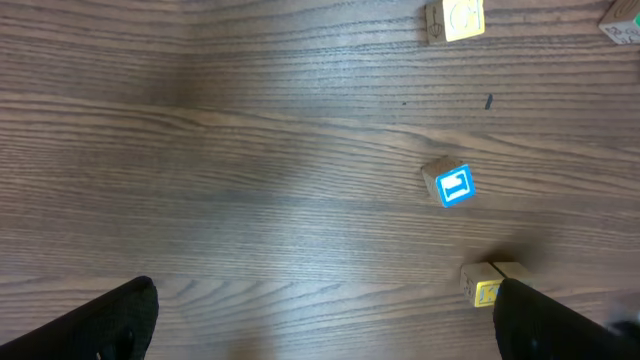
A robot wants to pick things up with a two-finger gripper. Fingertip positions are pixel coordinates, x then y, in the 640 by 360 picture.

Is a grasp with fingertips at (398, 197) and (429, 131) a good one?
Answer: No

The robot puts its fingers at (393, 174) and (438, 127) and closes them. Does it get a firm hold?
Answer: No

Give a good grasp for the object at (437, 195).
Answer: [[431, 144], [451, 209]]

